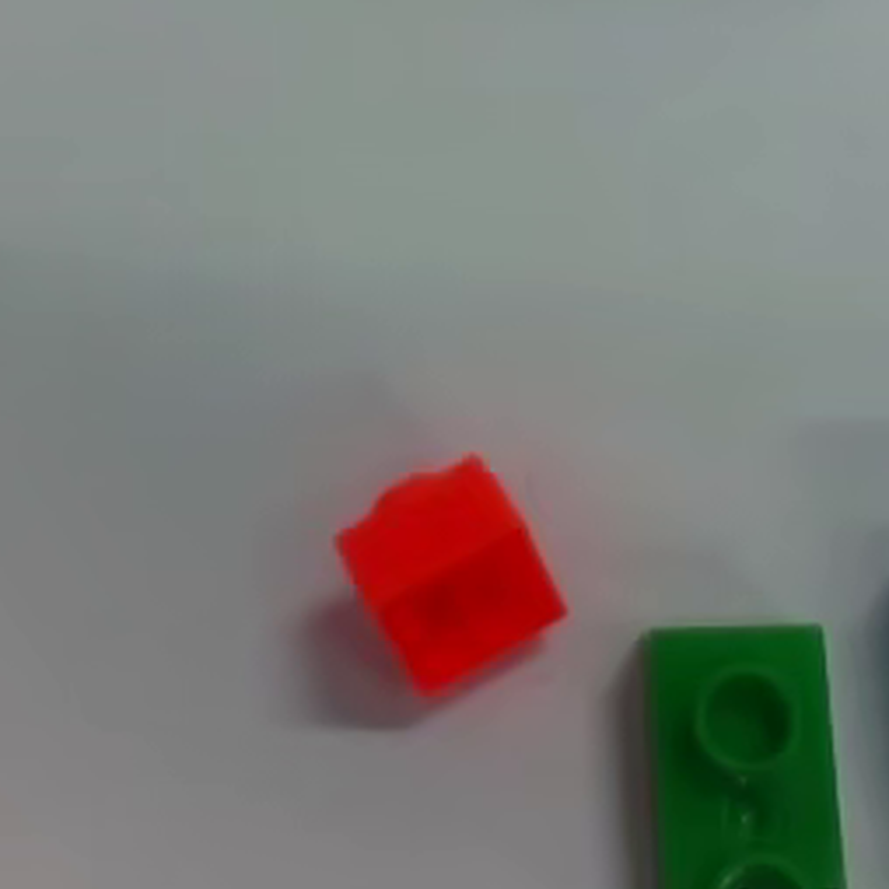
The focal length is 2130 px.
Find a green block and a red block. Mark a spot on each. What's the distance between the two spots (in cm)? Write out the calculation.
Green block: at (750, 859), depth ≈ 18.2 cm
Red block: at (456, 586), depth ≈ 18.8 cm
Offset in the image plane ≈ 3.3 cm
Depth offset = 18.8 − 18.2 = 0.6 cm
Total distance = √(offset in the image plane² + depth offset²) = √(3.3² + 0.6²) = 3.4 cm
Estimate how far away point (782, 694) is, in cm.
18.5
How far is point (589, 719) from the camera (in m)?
0.20
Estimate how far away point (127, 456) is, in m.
0.20
